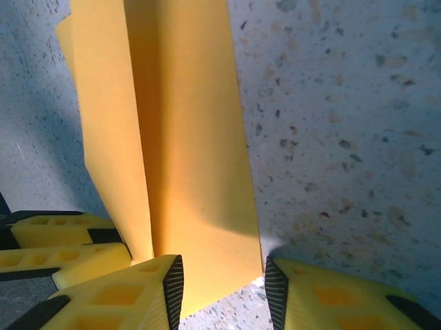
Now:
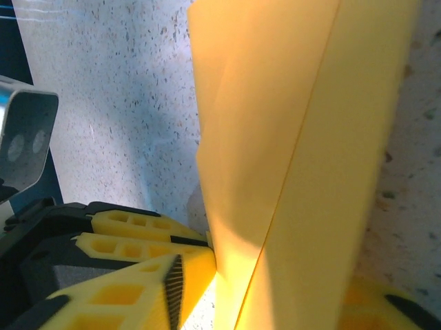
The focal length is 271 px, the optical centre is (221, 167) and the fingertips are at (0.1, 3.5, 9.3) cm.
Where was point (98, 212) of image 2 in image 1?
[20, 220]
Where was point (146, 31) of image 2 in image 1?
[33, 55]
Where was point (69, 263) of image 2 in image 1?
out of view
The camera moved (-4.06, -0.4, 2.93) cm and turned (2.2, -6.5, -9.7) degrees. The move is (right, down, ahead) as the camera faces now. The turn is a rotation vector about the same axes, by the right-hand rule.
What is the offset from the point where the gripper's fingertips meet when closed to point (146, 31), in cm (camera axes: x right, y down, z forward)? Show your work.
In image 1: (33, 55)
Lens distortion: small
With the camera's turn undone = (33, 55) rotated by (-2.2, 6.5, 9.7) degrees = (96, 48)
Parallax in x = 96 - 146 = -50 px
Pixels from centre = 96 - 221 = -125 px
Depth = (focal length × move right - pixels from centre × move ahead) / parallax = (271 × (-4.06) - (-125) × 2.93) / (-50) = (-1100.26 - (-366.25)) / (-50) = -734.01 / (-50) = 14.7 cm
Right of the camera = (x - centre x) × depth / focal length = (146 - 221) × 14.7 / 271 = -4.1 cm
Down from the camera = (y - centre y) × depth / focal length = (31 - 167) × 14.7 / 271 = -7.4 cm
From the fingertips = (right, down, depth) - fingertips = (-4.1, -7.4, 14.7) - (0.1, 3.5, 9.3) = (-4.2, -10.9, 5.4) cm
Is that point where the fingertips would close? no
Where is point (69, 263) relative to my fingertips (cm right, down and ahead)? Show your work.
In image 1: out of view, so can't triangulate
Depth by eye ≈ 9.6 cm
Right of the camera ≈ -5.5 cm
Down from the camera ≈ 3.5 cm
From the fingertips = (right, down, depth) - fingertips = (-5.5, 3.5, 9.6) - (0.1, 3.5, 9.3) = (-5.6, 0.0, 0.3) cm
Is that point where the fingertips would close? no
